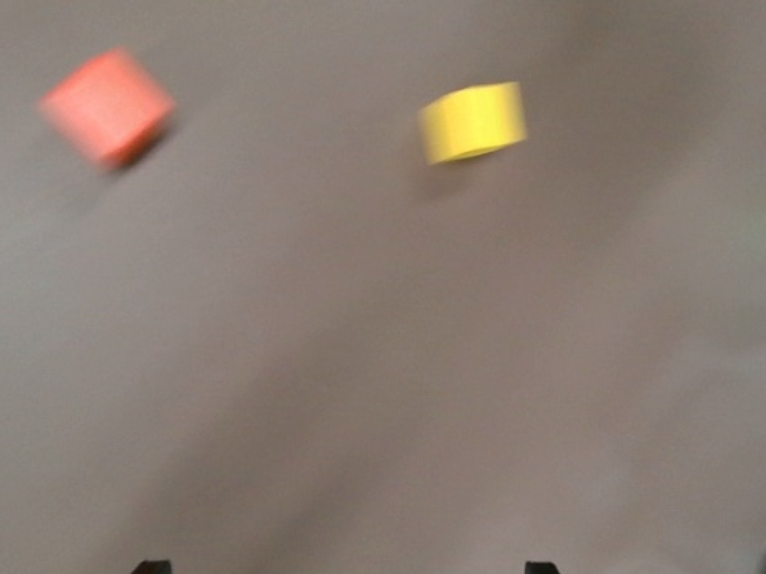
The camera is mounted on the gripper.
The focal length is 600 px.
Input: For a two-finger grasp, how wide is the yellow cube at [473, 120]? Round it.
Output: Close to 0.05 meters.
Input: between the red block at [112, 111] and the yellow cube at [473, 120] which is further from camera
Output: The yellow cube is more distant.
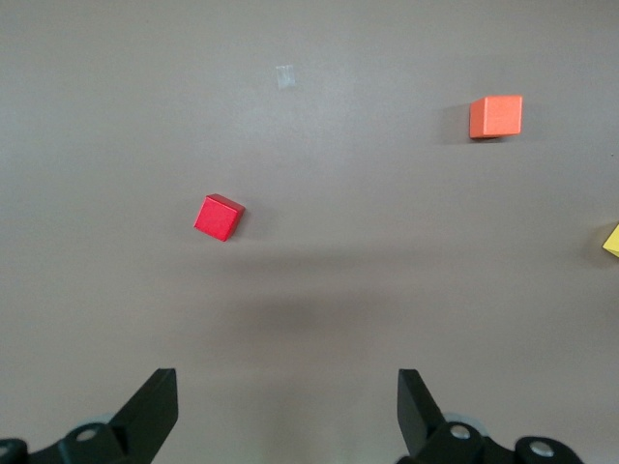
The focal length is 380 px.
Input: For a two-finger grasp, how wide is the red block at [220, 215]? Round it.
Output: Close to 0.05 meters.
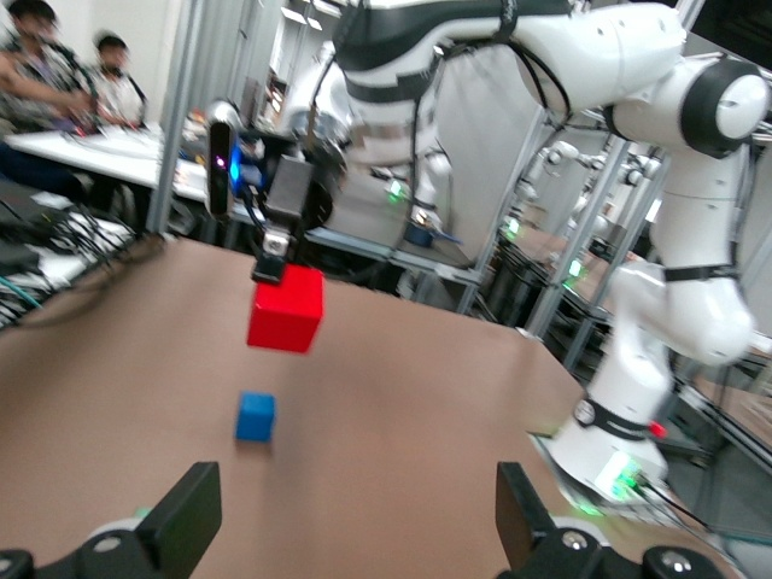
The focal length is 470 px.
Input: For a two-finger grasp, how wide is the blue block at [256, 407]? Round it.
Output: Close to 0.05 meters.
